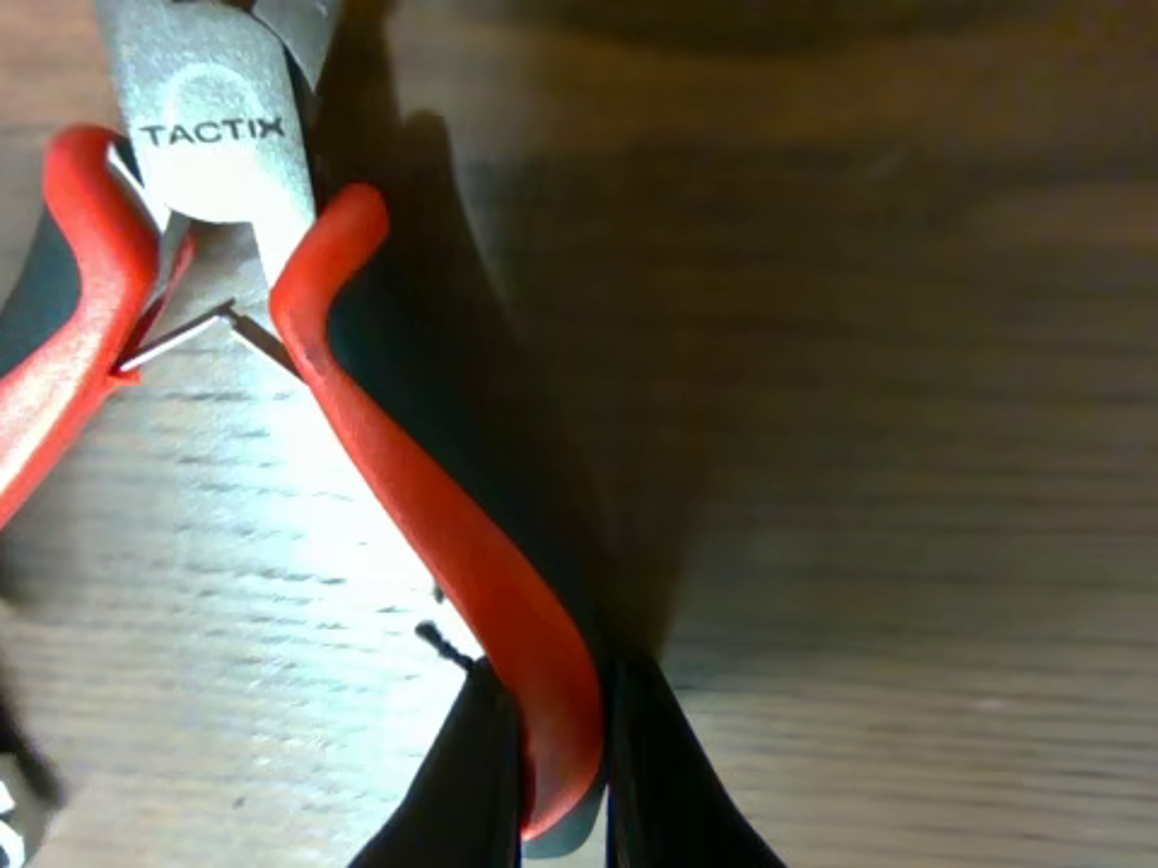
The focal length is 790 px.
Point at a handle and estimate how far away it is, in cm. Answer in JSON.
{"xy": [476, 531], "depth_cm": 7.3}
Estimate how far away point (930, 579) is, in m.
0.084
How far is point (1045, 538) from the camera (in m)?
0.080
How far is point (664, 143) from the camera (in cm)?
6.5
